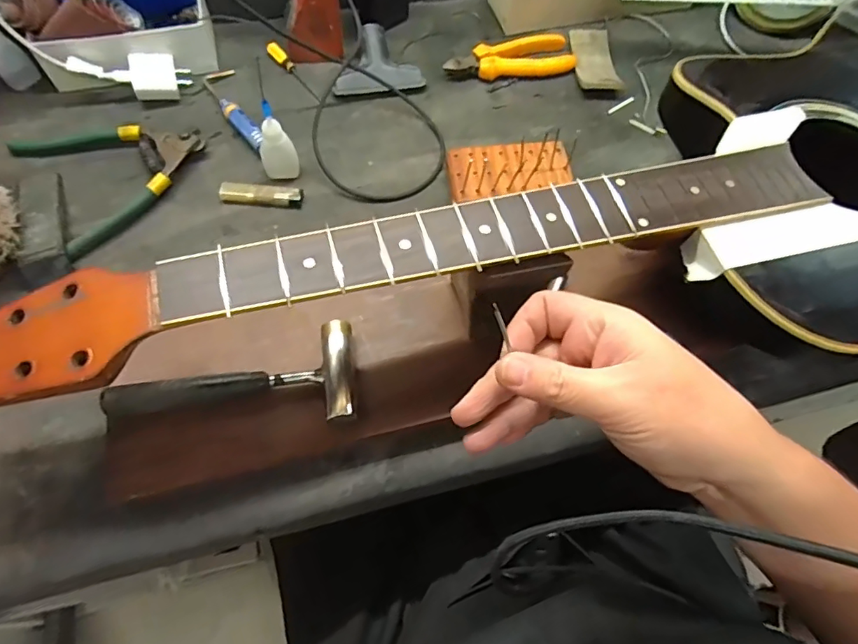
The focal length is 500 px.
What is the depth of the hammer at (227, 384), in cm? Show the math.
Edges: (101, 392), (356, 392)
Physical size parallel to the image plane ~ 19.2 cm
Size in the image = 356 - 101 = 255 px
Depth = focal length * physical size / size in the image = 500 * 19.2 / 255 = 37.6 cm
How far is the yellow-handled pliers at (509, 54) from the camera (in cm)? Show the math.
Edges: (443, 68), (572, 52)
Physical size parallel to the image plane ~ 15.5 cm
Size in the image = sqrt((572 - 443)**2 + (68 - 52)**2) = 130 px
Depth = focal length * physical size / size in the image = 500 * 15.5 / 130 = 59.6 cm
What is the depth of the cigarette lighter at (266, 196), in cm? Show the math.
Edges: (218, 191), (303, 198)
Physical size parallel to the image plane ~ 8.4 cm
Size in the image = sqrt((303 - 218)**2 + (198 - 191)**2) = 85 px
Depth = focal length * physical size / size in the image = 500 * 8.4 / 85 = 49.4 cm
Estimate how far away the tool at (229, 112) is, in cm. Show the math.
Edges: (203, 81), (261, 145)
Physical size parallel to the image plane ~ 9.4 cm
Size in the image = sqrt((261 - 203)**2 + (145 - 81)**2) = 86 px
Depth = focal length * physical size / size in the image = 500 * 9.4 / 86 = 54.7 cm
